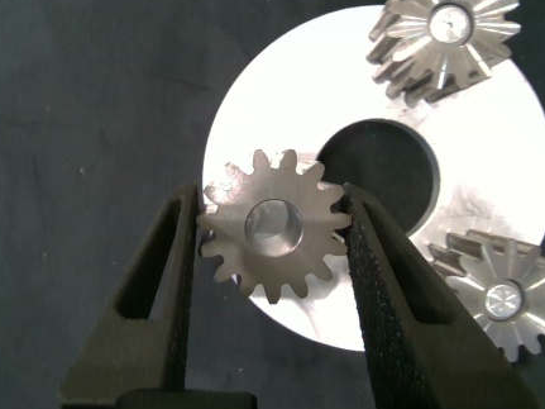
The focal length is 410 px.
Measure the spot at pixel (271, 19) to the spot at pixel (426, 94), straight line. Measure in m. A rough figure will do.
~0.07 metres

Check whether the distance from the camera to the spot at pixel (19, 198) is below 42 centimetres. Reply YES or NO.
YES

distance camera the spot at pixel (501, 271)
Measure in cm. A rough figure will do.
~14 centimetres

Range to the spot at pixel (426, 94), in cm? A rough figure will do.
~15 centimetres

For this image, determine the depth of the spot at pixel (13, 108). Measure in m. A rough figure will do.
~0.17 metres

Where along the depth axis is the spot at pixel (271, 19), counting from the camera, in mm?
~171 millimetres

